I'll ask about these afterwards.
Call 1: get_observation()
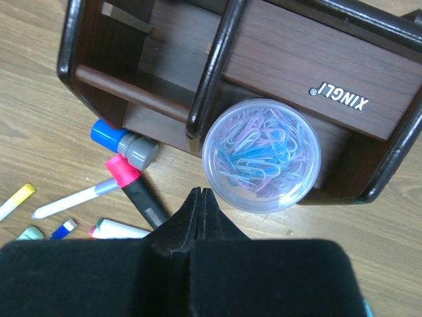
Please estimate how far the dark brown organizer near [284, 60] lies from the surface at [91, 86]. 0.116 m
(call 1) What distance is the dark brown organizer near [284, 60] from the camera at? 0.130 m
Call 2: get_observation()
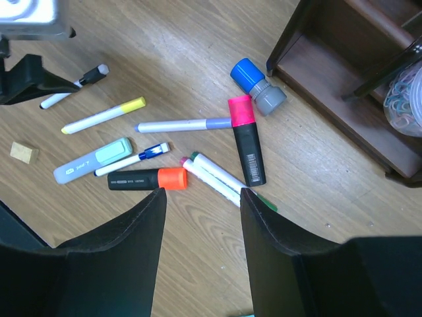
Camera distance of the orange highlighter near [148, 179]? 0.323 m
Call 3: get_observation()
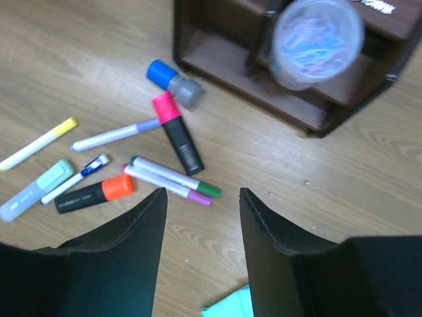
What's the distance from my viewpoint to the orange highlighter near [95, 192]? 0.328 m
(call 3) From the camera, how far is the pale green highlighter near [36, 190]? 0.334 m
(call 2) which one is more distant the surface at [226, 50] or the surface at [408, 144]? the surface at [226, 50]
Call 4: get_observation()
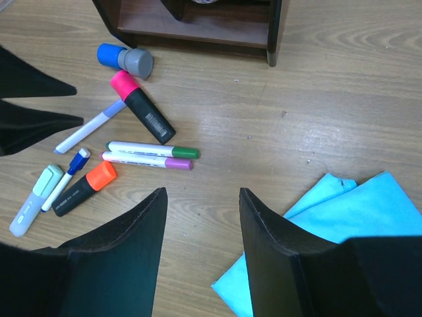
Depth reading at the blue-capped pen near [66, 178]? 0.347 m
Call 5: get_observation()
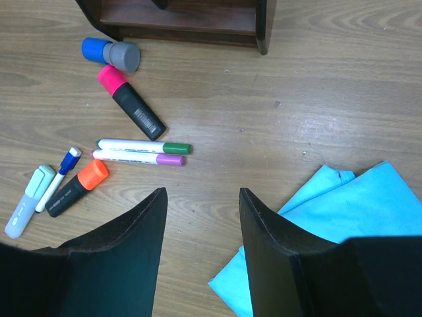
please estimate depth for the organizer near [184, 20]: 0.252 m
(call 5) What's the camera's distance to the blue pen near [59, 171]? 0.337 m
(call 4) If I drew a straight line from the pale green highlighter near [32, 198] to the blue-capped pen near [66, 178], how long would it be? 0.058 m
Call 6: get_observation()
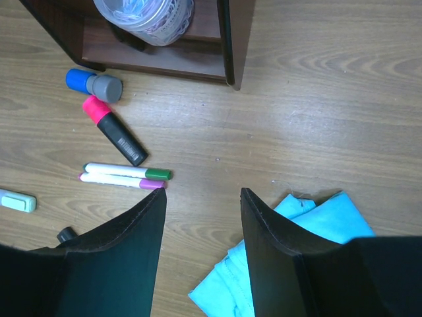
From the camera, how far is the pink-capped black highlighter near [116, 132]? 0.323 m
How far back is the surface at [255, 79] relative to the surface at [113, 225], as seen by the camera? 0.204 m
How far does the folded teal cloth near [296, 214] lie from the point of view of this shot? 0.284 m
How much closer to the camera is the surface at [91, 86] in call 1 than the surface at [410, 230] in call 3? 0.161 m
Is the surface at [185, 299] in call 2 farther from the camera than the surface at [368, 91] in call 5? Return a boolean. true
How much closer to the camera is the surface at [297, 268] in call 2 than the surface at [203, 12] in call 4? 0.215 m
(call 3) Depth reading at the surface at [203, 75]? 0.326 m
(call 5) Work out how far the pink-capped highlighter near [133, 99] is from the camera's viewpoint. 0.302 m
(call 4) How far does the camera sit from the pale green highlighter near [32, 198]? 0.352 m
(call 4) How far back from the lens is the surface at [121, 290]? 0.076 m
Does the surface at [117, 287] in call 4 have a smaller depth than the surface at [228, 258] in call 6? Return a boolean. true
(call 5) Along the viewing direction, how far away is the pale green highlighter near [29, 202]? 0.347 m
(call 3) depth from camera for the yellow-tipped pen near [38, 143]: 0.336 m
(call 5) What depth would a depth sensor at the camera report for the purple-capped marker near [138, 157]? 0.309 m
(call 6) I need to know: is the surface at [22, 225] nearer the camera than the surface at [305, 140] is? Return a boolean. false
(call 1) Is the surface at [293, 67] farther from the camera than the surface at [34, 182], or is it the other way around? the surface at [34, 182]
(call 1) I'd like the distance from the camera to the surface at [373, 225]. 0.279 m
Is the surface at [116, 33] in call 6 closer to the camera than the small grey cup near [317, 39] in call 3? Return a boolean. false
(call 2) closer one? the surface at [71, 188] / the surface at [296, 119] the surface at [296, 119]
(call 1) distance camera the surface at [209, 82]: 0.131 m
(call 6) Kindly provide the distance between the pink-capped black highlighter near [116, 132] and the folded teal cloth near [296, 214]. 0.236 m
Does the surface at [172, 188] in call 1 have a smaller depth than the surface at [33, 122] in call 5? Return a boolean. true
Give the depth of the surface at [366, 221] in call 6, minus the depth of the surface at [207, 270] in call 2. -0.053 m
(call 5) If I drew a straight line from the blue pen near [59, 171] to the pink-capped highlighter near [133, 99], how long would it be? 0.143 m
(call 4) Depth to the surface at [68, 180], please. 0.349 m
